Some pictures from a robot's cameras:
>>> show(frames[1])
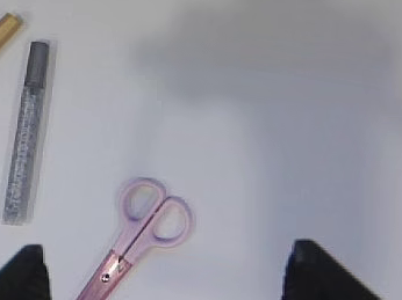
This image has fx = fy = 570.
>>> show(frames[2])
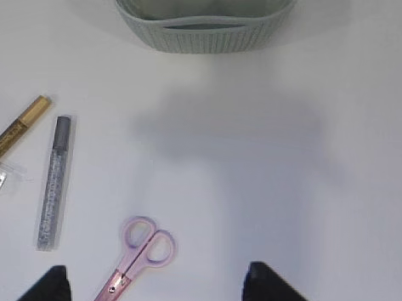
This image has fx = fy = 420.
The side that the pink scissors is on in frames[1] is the left.
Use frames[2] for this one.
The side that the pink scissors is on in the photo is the left.
